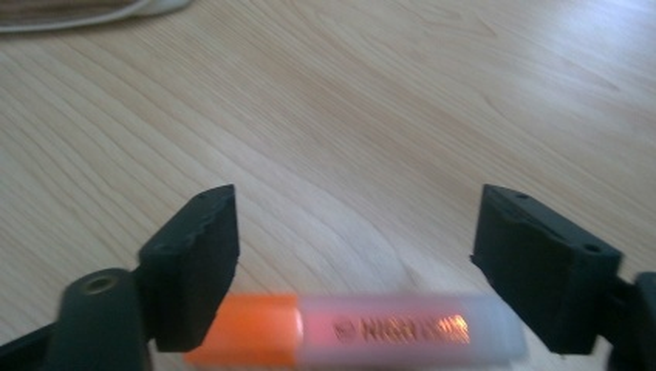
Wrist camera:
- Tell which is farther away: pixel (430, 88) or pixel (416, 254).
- I think pixel (430, 88).
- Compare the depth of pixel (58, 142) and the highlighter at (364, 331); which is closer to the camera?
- That would be the highlighter at (364, 331).
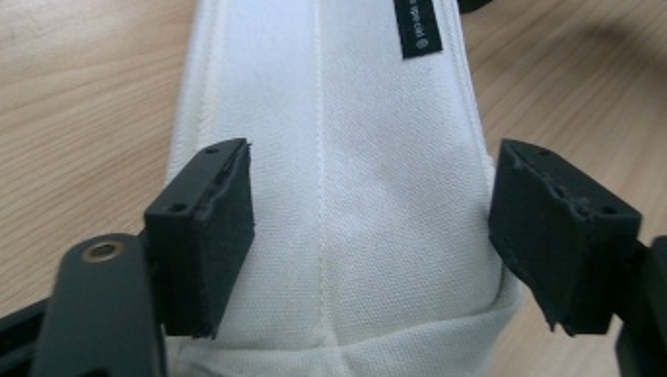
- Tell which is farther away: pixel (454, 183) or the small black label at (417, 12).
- I think the small black label at (417, 12).
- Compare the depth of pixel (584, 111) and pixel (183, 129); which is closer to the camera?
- That would be pixel (183, 129).
